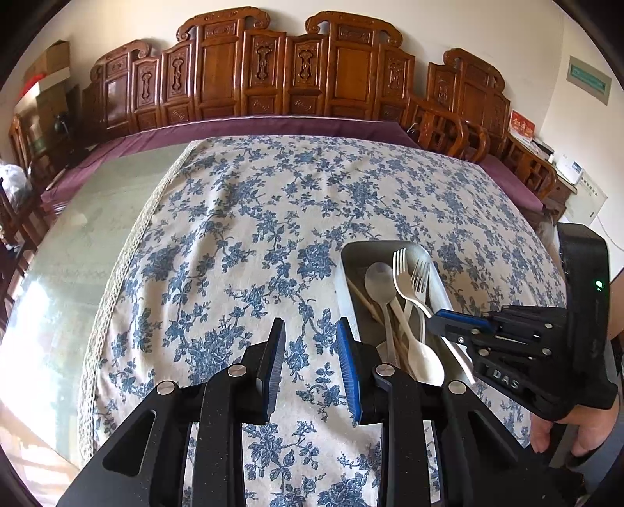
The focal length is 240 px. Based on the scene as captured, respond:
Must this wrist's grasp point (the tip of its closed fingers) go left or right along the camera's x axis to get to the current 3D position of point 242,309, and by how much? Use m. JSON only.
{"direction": "left", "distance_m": 0.083}

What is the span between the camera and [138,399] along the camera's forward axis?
18.7 centimetres

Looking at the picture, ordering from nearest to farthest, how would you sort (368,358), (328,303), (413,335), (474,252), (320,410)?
(368,358), (320,410), (413,335), (328,303), (474,252)

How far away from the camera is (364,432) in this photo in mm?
200

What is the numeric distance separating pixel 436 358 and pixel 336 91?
50.69 inches

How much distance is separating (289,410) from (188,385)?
0.370ft

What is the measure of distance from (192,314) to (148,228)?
21.0cm

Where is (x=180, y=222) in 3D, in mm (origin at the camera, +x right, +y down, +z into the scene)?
(-226, -73, 364)

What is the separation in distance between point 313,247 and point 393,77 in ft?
4.084

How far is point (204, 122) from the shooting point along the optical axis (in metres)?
0.992

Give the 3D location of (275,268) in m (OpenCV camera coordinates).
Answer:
(-0.048, 0.005, 0.322)

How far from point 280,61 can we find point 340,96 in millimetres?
374

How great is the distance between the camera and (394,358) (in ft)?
0.756

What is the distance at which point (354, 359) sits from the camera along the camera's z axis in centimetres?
9.2

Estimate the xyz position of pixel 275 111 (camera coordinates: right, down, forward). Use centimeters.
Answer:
(-19.2, -81.2, 106.7)

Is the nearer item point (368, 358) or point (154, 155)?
point (368, 358)

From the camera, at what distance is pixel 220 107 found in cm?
101.7

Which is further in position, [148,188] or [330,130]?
[330,130]

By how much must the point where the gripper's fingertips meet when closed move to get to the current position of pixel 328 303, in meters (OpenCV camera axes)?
(0.022, 0.012, 0.166)

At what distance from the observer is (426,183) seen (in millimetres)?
515

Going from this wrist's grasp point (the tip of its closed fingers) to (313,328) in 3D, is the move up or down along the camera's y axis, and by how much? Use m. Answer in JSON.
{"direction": "down", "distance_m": 0.039}

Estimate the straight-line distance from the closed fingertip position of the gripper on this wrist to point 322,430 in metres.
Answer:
0.148

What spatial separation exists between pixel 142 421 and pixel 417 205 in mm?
512

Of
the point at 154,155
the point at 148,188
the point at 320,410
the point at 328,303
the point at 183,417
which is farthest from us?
the point at 154,155

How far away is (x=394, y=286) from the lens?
27.7 cm

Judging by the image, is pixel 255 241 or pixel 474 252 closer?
pixel 255 241

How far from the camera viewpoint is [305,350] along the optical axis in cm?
25.4
